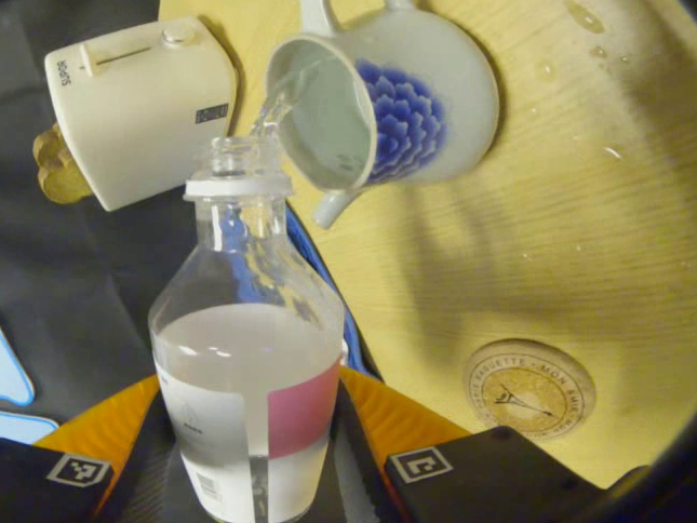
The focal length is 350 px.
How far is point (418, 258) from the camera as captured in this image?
0.737 ft

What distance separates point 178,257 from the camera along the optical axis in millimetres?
392

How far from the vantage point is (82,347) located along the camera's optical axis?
1.040 feet

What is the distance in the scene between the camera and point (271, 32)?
0.694 ft

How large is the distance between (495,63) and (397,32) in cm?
5.8

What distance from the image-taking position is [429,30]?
10.9 cm

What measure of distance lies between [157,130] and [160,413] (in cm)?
26.8

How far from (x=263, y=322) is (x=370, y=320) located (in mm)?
218

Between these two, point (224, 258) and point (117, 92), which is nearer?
point (224, 258)

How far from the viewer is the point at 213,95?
257mm

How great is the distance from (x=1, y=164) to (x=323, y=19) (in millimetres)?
437

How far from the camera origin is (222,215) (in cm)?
8.7

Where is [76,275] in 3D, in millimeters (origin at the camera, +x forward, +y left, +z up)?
(316, 316, -28)

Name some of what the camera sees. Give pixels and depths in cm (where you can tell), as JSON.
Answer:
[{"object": "white ceramic teapot", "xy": [404, 105], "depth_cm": 10.6}, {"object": "light wooden table", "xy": [608, 185]}, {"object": "clear plastic water bottle", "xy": [245, 348]}]

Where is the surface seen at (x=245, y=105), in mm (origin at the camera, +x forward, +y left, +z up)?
(296, 93, 174)

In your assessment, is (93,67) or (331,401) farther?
(93,67)

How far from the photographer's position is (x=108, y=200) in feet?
0.953

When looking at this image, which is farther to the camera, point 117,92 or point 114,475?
point 117,92
